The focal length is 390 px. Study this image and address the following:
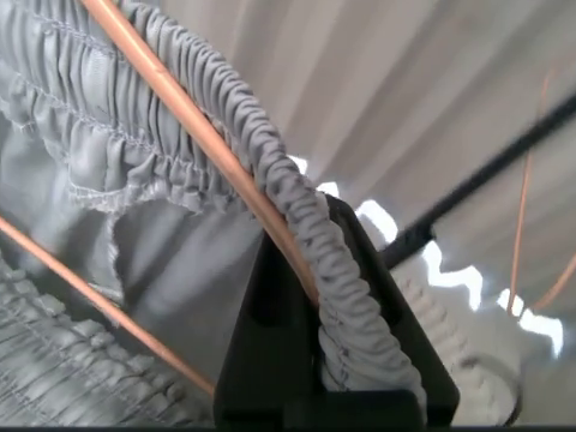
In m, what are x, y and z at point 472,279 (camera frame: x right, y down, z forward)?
(0.720, 0.246, 1.524)

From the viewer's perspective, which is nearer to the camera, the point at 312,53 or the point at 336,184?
the point at 312,53

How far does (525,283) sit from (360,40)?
1.05 metres

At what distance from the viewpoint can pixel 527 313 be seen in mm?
1524

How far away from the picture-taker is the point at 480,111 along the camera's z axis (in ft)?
3.37

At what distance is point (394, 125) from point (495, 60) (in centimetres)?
31.2

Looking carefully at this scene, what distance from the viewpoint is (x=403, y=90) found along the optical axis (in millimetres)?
1074

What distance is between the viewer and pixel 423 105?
1.08m

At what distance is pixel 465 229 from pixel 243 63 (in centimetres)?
93.9

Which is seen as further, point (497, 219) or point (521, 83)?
point (497, 219)

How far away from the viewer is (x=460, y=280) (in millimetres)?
1535

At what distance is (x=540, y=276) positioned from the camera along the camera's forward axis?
1362mm

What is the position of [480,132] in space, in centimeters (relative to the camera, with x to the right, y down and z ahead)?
(52.8, -23.0, 107.0)

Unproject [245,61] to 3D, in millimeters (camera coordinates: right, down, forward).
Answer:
(-137, -496, 1235)

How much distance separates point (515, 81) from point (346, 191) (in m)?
0.66

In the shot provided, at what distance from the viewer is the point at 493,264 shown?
1.42 metres

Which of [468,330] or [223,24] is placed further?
[468,330]

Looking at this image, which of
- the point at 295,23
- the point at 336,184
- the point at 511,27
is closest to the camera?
the point at 511,27

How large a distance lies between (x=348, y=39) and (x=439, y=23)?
0.23 meters

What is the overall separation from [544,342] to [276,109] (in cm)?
132.9

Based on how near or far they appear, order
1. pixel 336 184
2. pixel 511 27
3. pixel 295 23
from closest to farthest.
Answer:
pixel 511 27 → pixel 295 23 → pixel 336 184

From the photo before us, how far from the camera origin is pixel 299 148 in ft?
4.50

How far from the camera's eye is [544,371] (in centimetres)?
138.3
